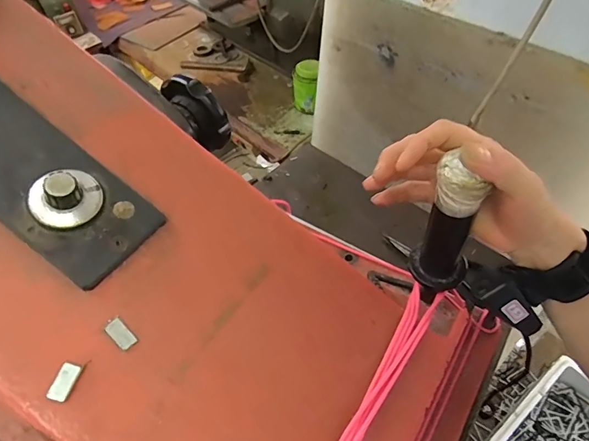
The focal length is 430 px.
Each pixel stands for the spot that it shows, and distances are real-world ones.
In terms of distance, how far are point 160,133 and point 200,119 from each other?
7.3 centimetres

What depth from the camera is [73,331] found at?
0.877 ft

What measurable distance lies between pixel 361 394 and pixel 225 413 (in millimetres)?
93

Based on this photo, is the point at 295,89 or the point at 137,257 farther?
the point at 295,89

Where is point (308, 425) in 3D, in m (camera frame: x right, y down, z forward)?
(0.009, 0.134, 0.278)

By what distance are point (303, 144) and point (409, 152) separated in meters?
0.851

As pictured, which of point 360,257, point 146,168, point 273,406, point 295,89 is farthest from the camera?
point 295,89

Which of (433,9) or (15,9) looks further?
(433,9)

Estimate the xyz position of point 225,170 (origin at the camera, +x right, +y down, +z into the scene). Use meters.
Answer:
(-0.053, -0.039, 0.336)

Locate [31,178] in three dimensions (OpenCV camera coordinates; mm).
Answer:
(-172, -28, 291)

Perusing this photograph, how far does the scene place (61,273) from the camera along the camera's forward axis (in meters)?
0.277

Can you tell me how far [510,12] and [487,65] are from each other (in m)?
0.080

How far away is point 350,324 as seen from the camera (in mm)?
315

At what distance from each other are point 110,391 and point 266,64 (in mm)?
1259

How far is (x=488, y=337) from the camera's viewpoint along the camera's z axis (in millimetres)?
390

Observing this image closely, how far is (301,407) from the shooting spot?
0.282 m

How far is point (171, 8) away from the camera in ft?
5.296

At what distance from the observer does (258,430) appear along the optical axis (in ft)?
0.890

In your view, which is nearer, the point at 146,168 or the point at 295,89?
the point at 146,168

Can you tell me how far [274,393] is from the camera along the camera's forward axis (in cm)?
28.2

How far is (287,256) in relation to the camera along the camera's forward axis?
31.9 centimetres

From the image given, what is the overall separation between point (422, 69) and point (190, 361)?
2.093 ft

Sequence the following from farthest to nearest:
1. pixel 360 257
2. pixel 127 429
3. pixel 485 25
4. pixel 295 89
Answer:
pixel 295 89
pixel 485 25
pixel 360 257
pixel 127 429
